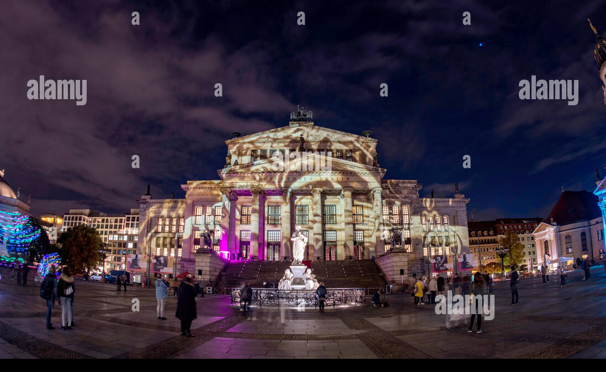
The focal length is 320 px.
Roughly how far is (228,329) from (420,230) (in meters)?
45.6

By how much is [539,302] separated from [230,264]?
30.6 m

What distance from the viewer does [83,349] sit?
22.3 ft

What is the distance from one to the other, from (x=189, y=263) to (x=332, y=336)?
1170 inches

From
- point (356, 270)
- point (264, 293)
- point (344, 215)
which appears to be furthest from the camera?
point (344, 215)

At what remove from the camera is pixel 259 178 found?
46.9 metres

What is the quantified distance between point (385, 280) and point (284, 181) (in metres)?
20.0

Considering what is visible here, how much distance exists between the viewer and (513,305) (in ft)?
51.6

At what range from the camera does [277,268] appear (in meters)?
36.3

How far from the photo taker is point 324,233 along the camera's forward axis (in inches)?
1838

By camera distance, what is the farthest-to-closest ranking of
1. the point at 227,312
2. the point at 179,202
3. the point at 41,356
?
the point at 179,202 → the point at 227,312 → the point at 41,356

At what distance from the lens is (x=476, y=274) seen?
988 centimetres

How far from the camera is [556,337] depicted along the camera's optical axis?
25.5 feet

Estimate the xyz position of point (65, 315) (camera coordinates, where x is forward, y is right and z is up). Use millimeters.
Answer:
(9318, -6847, -3735)

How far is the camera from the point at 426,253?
5180cm

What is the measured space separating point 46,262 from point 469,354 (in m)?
45.1

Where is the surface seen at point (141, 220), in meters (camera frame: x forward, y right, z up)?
(54.47, -27.14, -5.83)

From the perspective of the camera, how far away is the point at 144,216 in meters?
54.9

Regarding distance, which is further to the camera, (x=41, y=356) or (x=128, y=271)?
(x=128, y=271)

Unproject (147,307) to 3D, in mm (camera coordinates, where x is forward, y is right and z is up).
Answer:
(17159, -8266, -6462)

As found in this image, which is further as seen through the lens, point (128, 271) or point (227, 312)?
point (128, 271)

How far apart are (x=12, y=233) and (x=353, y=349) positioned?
7215cm
